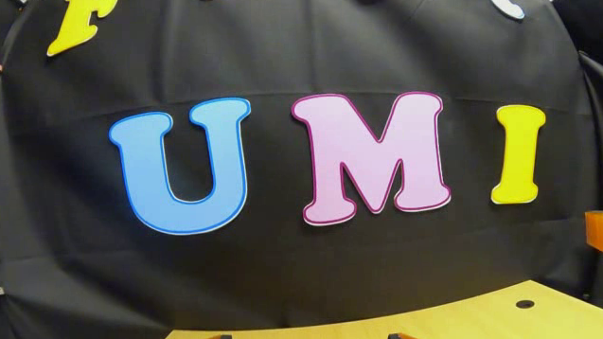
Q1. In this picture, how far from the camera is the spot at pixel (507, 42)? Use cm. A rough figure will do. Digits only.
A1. 64

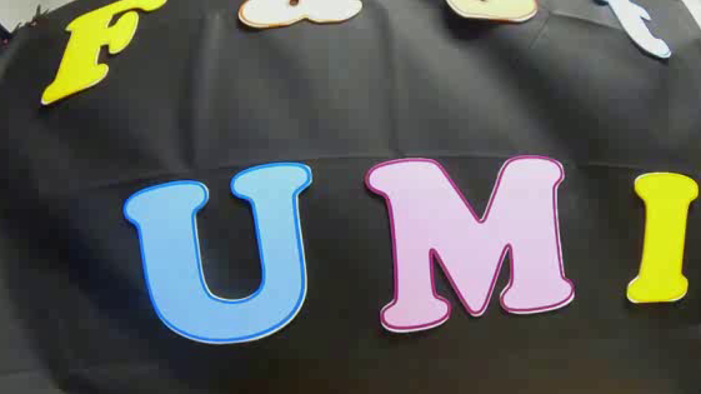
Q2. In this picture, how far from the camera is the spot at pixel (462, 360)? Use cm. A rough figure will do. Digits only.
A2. 61

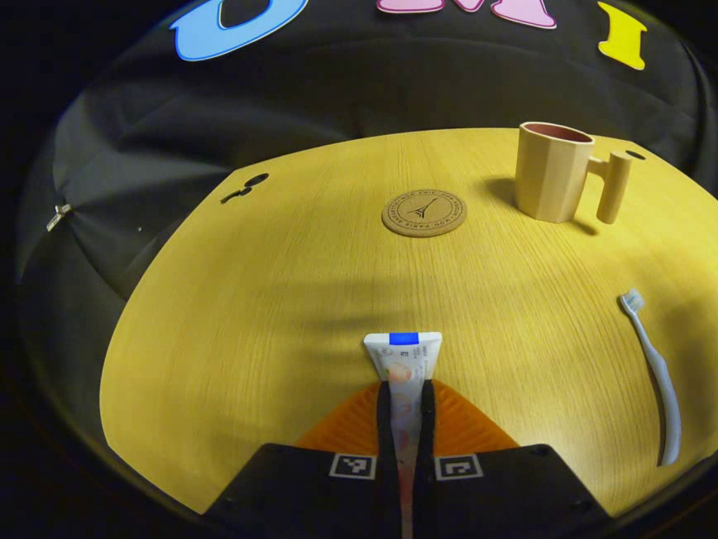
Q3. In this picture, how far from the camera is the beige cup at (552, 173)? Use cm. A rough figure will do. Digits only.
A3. 17

